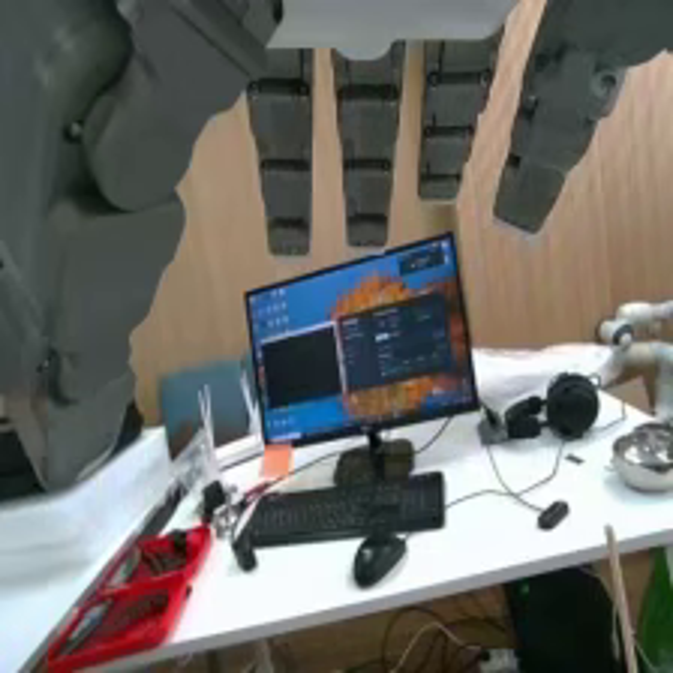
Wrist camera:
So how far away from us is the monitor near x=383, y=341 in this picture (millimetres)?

1019

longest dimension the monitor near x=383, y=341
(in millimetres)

545

